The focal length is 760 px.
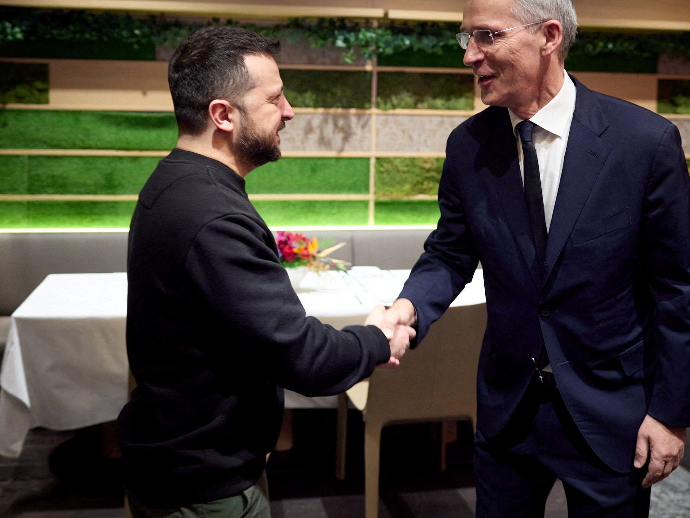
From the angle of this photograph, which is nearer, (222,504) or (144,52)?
(222,504)

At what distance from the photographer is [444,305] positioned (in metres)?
1.83

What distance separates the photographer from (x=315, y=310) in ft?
9.33

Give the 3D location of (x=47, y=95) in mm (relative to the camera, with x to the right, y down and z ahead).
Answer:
(-1750, -964, 4531)

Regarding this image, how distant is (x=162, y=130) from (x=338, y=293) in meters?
2.05

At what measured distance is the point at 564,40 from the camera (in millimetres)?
1506

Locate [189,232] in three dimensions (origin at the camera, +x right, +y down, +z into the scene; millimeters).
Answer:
(-262, -45, 1291)

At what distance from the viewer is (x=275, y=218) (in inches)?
192

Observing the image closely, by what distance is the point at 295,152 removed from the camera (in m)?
4.75

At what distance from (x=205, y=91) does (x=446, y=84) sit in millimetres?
3583

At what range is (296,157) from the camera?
15.7 ft

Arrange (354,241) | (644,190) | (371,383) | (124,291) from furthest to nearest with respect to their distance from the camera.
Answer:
(354,241) → (124,291) → (371,383) → (644,190)

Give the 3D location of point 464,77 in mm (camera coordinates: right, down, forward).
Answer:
(765, -1165, 4808)

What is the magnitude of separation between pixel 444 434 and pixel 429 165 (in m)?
2.07

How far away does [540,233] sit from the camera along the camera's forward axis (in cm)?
149

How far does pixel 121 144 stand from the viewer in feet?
15.2

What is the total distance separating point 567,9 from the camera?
1.51m

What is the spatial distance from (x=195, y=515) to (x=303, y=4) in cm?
382

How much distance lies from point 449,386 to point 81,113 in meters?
3.00

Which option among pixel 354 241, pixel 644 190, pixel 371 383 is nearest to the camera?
pixel 644 190

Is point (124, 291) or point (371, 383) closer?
point (371, 383)

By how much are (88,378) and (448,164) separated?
1829mm

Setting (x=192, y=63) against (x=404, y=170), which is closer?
(x=192, y=63)
